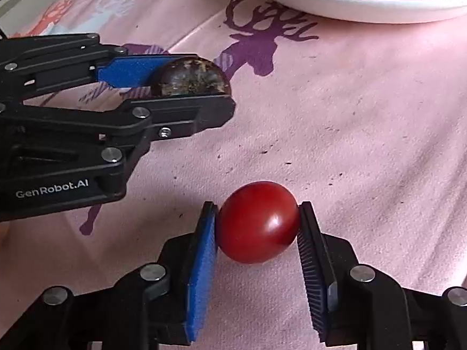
Query: If you read the photo like a line of English text, does the bowl at (x=456, y=0) come before or after the middle? Answer in JSON.
Result: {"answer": "after"}
Query: To tow the bowl at (x=456, y=0) toward the nearer side edge of the picture, do you pull it left? Answer in JSON.
Result: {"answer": "no"}
